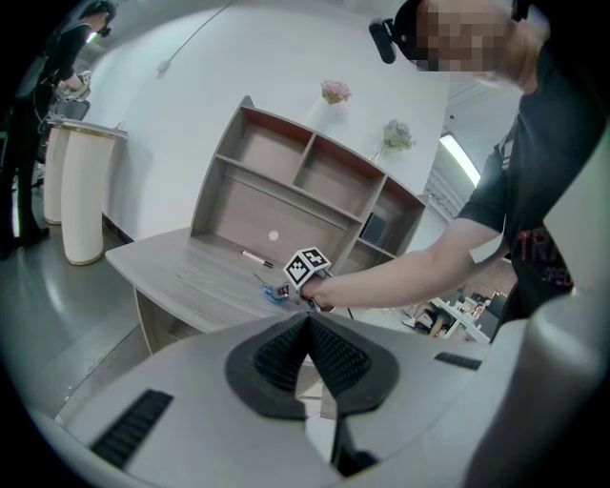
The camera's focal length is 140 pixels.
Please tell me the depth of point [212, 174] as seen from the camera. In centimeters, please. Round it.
44 centimeters.

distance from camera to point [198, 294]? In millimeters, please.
283 millimeters.

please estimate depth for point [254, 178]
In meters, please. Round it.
0.54 meters.

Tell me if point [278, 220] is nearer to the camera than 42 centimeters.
No.

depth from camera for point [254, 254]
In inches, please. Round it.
24 inches.

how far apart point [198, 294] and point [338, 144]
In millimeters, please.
607 millimeters.

